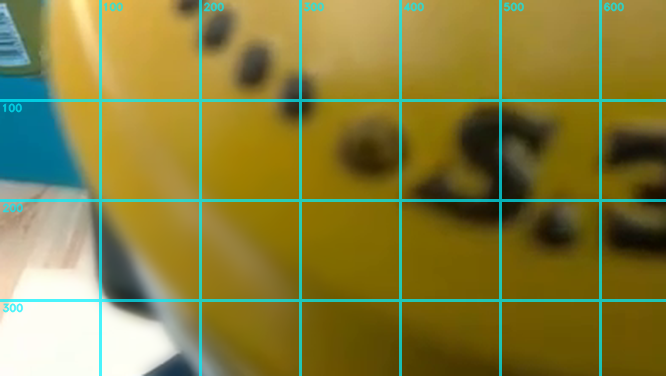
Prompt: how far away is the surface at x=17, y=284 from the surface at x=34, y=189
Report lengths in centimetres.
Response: distance from the surface at x=34, y=189 to the surface at x=17, y=284 is roughly 5.5 centimeters

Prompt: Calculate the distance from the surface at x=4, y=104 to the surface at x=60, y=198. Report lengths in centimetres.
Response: Going straight from the surface at x=4, y=104 to the surface at x=60, y=198 covers 5.5 centimeters.

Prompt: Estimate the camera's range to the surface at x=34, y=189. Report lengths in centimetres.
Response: Measured from the camera, the surface at x=34, y=189 is 27.6 centimeters away.

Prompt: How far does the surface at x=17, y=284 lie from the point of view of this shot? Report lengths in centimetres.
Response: Looking through the camera, the surface at x=17, y=284 is about 23.9 centimeters away.

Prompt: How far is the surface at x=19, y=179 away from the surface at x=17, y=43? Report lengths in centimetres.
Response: Straight-line distance, the surface at x=19, y=179 to the surface at x=17, y=43: 6.9 centimeters.

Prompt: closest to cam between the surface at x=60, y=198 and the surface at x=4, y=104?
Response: Looking at the surface at x=60, y=198 and the surface at x=4, y=104, what sits nearer the lens is the surface at x=4, y=104.

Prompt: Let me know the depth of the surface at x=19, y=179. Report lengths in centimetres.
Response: The surface at x=19, y=179 sits 27.5 centimeters from the camera.

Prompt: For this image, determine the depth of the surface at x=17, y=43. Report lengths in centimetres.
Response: The surface at x=17, y=43 has a depth from the camera of 29.0 centimeters.

